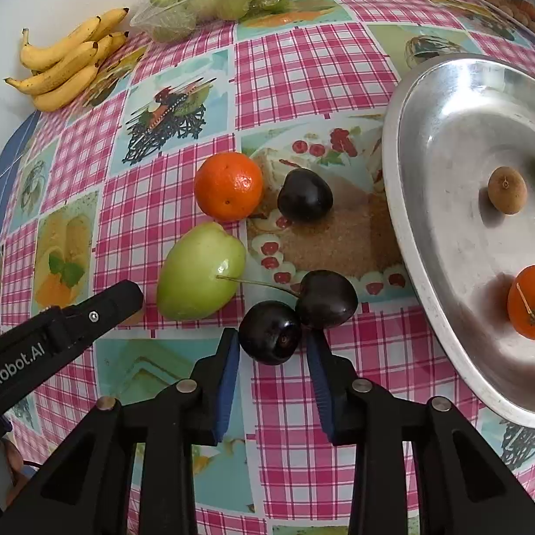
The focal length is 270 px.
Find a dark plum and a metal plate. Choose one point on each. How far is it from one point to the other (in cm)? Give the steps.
Dark plum: pixel (270, 330), depth ≈ 11.2 cm
Metal plate: pixel (462, 117), depth ≈ 12.4 cm
Gap in the image plane ≈ 18.1 cm
Depth gap = 12.4 − 11.2 = 1.2 cm
Straight-line distance = √(gap in the image plane² + depth gap²) = √(18.1² + 1.2²) = 18.1 cm
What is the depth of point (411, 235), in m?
0.095
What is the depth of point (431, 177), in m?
0.126
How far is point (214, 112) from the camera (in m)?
0.176
